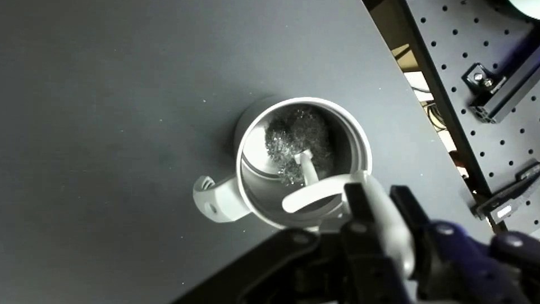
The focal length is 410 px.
how about the spot at pixel (287,8), is it farther than 20 cm from the camera
a: Yes
b: No
a: Yes
What's the as-the-crow-flies distance from the spot at pixel (465,145) to the spot at pixel (493,285)?
a: 18.4 cm
b: 45.9 cm
c: 29.1 cm
d: 11.7 cm
b: 45.9 cm
I'd like the distance from the camera to the spot at pixel (465,145).
a: 50.2 cm
b: 24.9 cm
a: 50.2 cm
Say the depth of the spot at pixel (260,33).
a: 31.1 cm
b: 46.8 cm
b: 46.8 cm
Along the viewing direction, how far away is the spot at pixel (493,285)?
a: 4.6 cm
b: 8.9 cm
b: 8.9 cm
